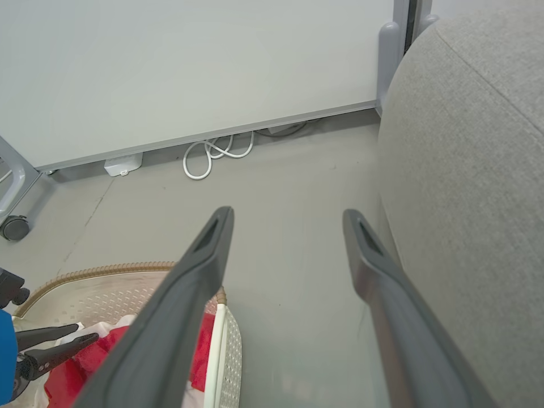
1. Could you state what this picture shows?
The picture shows two dark gripper fingers over a grey floor, with a basket of fabric at the lower left, a pale panel behind and a grey upholstered surface on the right.
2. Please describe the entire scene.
The view looks down at a plain grey floor, with the two fingers of a gripper extending from the bottom edge. A basket holding red and white fabric stands at the lower left, where another dark gripper with a blue part reaches in, and a rounded grey upholstered object fills the right side. At the back, a large white panel stands above the floor, with a looped white cable lying near its lower edge.
3. Range to the surface at (152, 41)? Round it.
0.54 m
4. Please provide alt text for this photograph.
A robotic gripper is held above a grey floor beside a basket of red and white fabric.
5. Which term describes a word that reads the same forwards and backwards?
A palindrome.
